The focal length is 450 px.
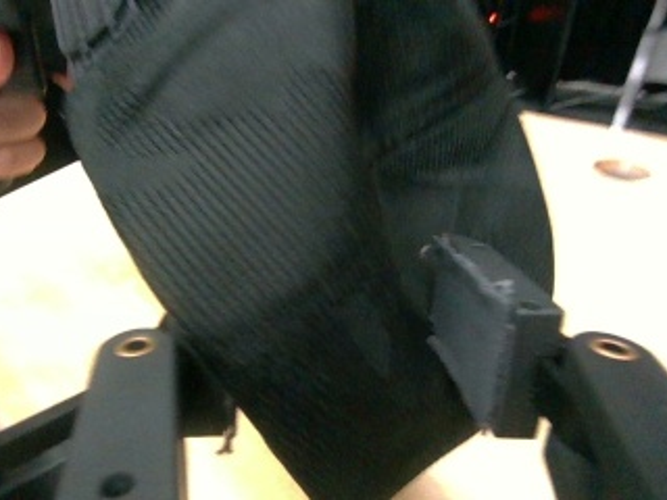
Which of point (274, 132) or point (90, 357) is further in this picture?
point (90, 357)

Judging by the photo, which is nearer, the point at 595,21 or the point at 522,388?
the point at 522,388

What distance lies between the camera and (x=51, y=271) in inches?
15.69

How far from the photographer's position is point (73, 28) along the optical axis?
0.102m

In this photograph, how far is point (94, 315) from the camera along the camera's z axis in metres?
0.353

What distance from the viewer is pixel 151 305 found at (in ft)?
1.176

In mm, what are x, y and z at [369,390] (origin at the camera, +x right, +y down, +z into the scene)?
(9, 35, 114)

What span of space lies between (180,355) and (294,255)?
34mm

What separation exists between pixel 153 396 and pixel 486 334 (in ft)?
0.181

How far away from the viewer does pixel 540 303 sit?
7.6 centimetres

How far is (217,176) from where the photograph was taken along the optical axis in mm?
98

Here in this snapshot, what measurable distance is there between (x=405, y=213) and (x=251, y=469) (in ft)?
0.636

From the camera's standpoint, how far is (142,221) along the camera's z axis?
0.097 metres

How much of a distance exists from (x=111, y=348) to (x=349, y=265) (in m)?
0.055

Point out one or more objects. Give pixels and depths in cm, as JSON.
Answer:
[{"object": "dark ribbed cloth", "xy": [276, 240], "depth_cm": 10.0}]

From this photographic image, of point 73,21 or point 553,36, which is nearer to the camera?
point 73,21

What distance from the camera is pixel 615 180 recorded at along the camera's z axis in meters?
0.456

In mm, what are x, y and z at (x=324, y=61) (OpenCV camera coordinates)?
(-2, -43, 103)
